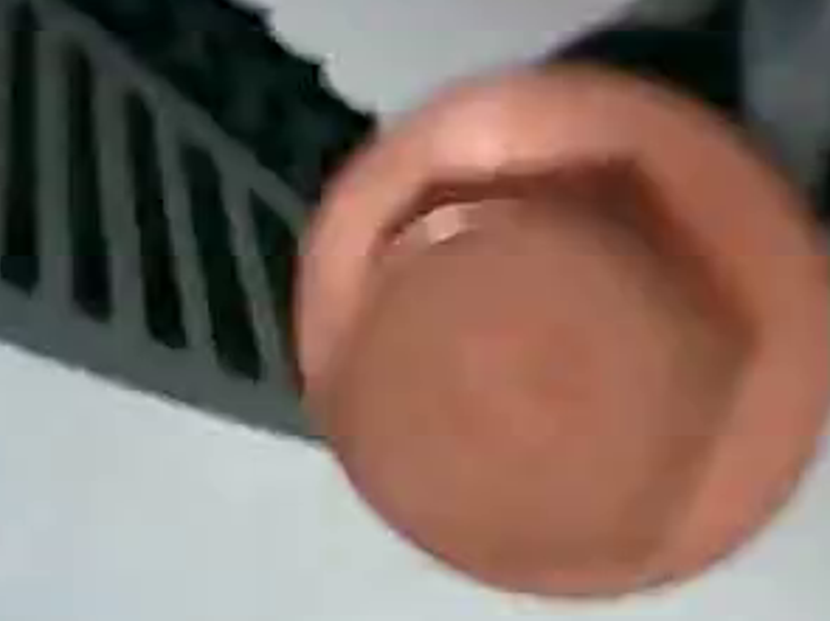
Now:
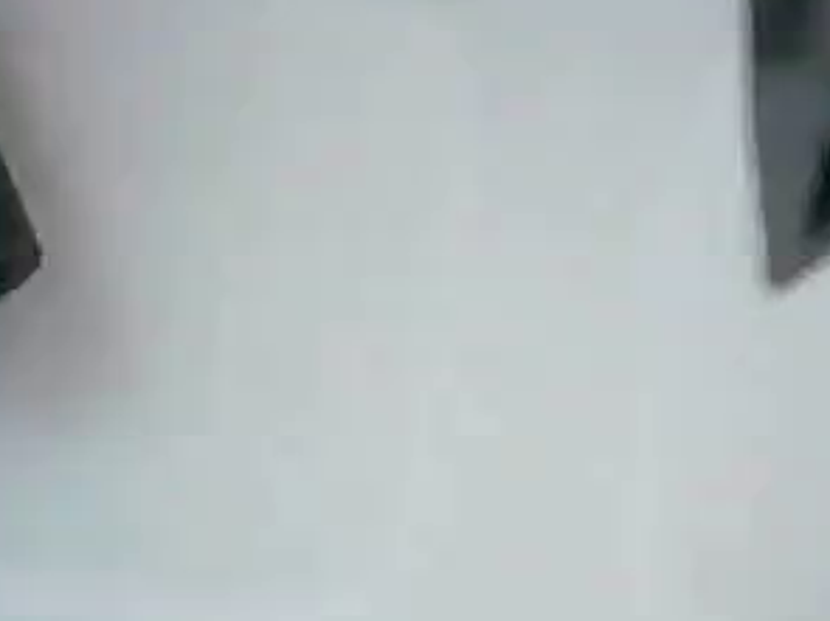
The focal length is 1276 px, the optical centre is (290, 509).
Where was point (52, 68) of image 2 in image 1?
out of view
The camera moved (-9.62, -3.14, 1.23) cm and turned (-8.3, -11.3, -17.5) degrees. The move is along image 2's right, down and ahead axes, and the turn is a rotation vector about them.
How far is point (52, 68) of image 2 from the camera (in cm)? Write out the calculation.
Match in image 1: out of view, so can't triangulate
Depth by eye ≈ 20.6 cm
